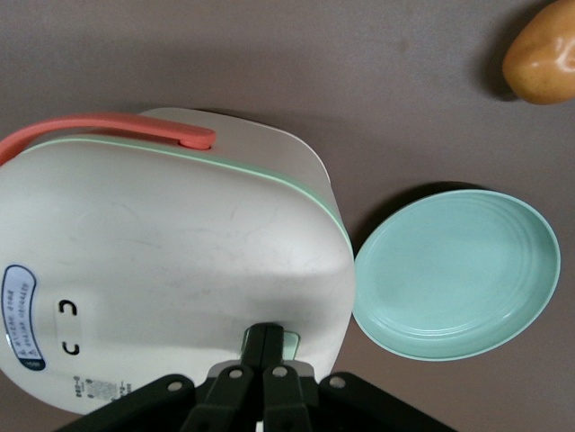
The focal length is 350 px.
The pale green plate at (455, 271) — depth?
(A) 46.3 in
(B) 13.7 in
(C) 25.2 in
B
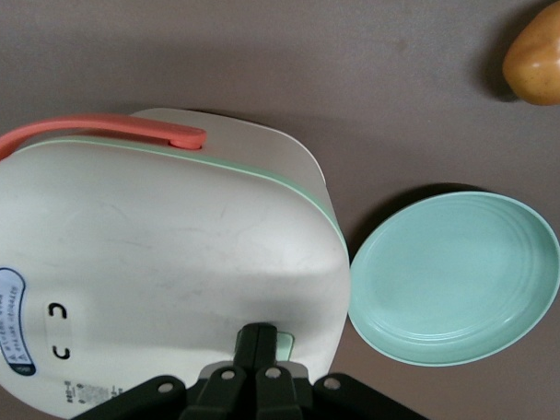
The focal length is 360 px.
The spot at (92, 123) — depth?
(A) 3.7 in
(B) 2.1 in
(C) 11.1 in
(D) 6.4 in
D
